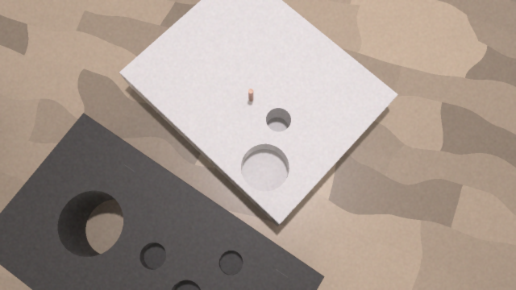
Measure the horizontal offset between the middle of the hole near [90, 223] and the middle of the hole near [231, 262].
10.4 cm
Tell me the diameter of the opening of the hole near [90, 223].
4.6 cm
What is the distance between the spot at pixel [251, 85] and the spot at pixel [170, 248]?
14.5 cm
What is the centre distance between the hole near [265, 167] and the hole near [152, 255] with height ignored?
10.4 cm
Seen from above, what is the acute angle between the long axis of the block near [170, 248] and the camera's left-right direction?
34 deg
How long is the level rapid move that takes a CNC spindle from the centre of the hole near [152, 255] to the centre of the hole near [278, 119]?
14.0 cm
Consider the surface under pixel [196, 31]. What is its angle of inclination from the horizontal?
0 deg
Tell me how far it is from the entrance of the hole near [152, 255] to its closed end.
1.1 cm
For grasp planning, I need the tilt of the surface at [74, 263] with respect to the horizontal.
0 deg
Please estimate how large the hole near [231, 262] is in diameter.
1.7 cm
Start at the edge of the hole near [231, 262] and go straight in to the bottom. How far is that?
0.9 cm
